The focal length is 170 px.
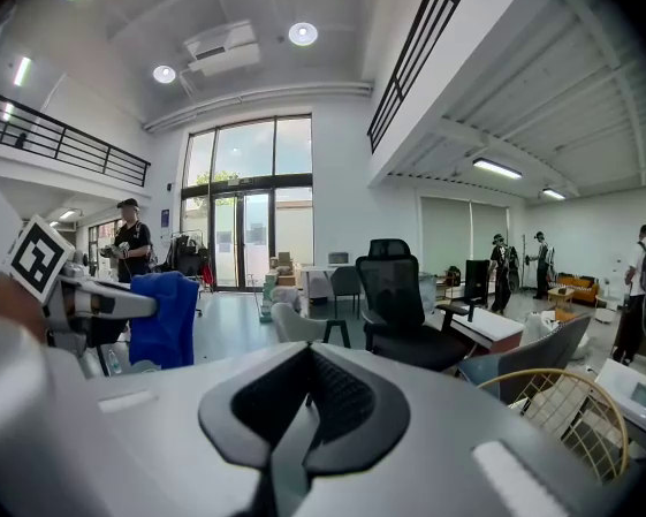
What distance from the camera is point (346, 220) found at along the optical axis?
3.41m

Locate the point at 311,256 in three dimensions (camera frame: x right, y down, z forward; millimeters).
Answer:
(-244, -50, 3688)

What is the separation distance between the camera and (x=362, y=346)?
5.633 feet

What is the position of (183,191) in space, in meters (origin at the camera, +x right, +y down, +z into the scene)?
(-3.501, -1.724, 3.474)

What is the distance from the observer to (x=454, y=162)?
2507 mm

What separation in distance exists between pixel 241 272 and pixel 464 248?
519.0cm

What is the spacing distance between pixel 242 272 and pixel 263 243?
81.9cm

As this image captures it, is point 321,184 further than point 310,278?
Yes

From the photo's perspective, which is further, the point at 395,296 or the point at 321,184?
the point at 321,184

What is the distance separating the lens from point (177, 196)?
11.038 ft

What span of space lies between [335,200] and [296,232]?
41.33 inches

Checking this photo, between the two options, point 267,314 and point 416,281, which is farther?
point 267,314

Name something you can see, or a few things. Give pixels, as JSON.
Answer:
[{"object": "person", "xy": [129, 236]}]

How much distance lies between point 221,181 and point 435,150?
14.245ft

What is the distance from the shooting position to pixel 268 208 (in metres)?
3.60

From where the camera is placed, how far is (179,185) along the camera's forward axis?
10.986 feet

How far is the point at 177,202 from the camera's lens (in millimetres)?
3381

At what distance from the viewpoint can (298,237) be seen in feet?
12.07
